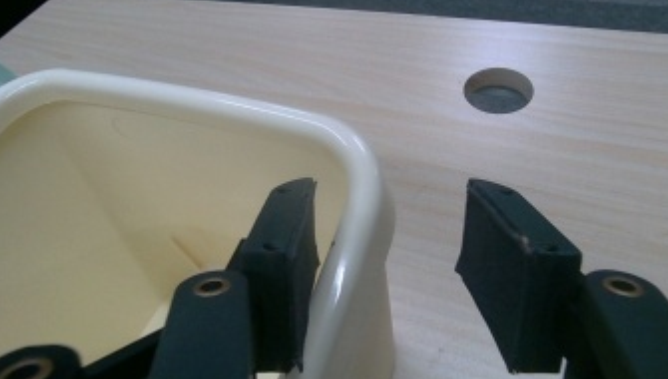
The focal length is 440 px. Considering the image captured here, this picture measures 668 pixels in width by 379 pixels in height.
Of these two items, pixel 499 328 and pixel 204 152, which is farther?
pixel 204 152

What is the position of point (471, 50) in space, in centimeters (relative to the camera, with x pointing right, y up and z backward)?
(11.3, 11.4, -34.9)

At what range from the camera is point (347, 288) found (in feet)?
0.27

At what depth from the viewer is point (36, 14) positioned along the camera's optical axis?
20.61 inches

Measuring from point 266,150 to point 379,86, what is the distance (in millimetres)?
233

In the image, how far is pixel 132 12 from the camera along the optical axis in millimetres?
486

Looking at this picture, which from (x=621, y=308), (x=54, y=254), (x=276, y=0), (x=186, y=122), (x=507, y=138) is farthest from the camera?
(x=276, y=0)

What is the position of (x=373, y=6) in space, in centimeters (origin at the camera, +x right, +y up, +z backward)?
(14.1, 64.1, -150.7)

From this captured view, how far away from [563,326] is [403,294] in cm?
17.3

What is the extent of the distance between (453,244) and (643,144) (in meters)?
0.14

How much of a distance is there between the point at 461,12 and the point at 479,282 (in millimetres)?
1504

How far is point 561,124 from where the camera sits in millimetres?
290

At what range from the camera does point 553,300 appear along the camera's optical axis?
7.3 centimetres

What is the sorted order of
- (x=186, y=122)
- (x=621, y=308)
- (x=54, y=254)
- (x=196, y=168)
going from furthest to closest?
(x=54, y=254), (x=196, y=168), (x=186, y=122), (x=621, y=308)

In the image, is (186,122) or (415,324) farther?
(415,324)

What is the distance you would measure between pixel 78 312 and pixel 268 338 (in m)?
0.18

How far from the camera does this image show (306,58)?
0.38 meters

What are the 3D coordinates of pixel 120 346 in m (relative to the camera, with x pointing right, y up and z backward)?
(-0.112, -0.083, -0.233)

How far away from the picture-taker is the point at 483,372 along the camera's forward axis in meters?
0.21

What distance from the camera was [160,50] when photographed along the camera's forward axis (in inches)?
16.96

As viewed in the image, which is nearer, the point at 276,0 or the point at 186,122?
the point at 186,122

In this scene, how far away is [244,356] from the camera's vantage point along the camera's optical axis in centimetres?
5.1

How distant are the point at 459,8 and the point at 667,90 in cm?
127.1
